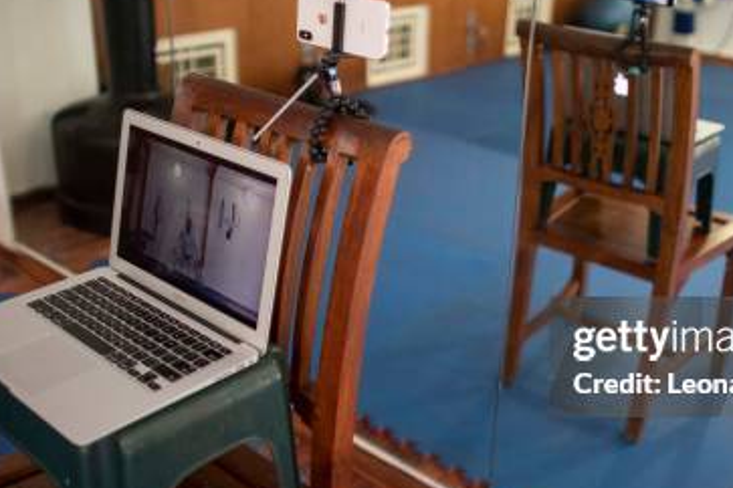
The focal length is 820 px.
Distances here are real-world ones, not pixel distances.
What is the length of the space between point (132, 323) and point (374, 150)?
1.31ft

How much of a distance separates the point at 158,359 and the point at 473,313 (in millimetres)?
1507

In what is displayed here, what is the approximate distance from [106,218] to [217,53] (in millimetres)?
893

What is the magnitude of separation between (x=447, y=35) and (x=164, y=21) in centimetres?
94

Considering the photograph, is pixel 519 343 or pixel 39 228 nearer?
pixel 519 343

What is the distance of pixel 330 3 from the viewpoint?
112cm

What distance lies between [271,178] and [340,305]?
0.19 meters

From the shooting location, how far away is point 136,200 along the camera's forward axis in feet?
3.89

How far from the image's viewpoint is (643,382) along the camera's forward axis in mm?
1881

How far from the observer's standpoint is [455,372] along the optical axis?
2.19m

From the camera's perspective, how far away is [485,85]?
2.56 meters

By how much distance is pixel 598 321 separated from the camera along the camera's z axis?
198cm

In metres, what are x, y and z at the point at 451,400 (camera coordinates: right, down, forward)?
(0.22, 0.40, 2.10)

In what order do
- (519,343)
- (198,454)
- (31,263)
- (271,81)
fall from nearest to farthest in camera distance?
1. (198,454)
2. (271,81)
3. (519,343)
4. (31,263)

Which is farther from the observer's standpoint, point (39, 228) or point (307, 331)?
point (39, 228)

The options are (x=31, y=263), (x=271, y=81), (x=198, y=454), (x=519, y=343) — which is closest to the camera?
(x=198, y=454)

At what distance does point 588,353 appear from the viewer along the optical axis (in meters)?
1.85

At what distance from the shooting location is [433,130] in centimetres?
273

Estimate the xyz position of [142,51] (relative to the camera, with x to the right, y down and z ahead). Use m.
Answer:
(-0.77, -0.67, 2.89)

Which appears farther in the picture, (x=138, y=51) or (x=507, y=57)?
(x=138, y=51)

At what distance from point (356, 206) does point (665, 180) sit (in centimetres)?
98

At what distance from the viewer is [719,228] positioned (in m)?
1.95

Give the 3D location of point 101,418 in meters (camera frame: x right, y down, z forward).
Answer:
(-0.29, 0.19, 0.93)
